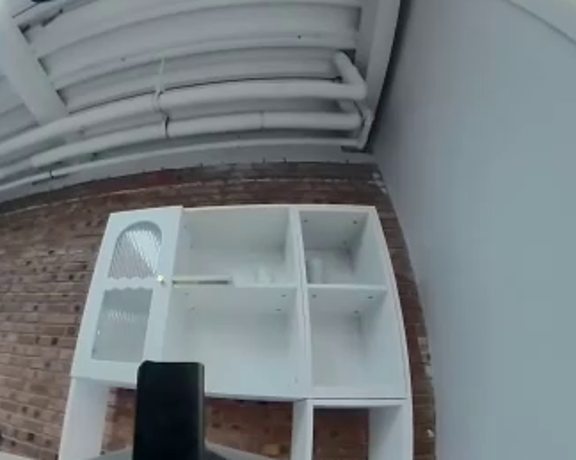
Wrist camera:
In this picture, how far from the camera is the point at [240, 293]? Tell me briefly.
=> In camera coordinates, the point at [240, 293] has a depth of 83.6 centimeters.
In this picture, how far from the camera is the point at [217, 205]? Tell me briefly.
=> In camera coordinates, the point at [217, 205] has a depth of 140.6 centimeters.
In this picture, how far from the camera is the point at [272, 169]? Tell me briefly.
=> In camera coordinates, the point at [272, 169] has a depth of 161.4 centimeters.
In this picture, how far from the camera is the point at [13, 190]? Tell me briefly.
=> In camera coordinates, the point at [13, 190] has a depth of 135.6 centimeters.
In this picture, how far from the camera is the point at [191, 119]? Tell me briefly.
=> In camera coordinates, the point at [191, 119] has a depth of 136.1 centimeters.
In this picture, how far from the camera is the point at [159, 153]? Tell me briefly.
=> In camera coordinates, the point at [159, 153] has a depth of 143.7 centimeters.
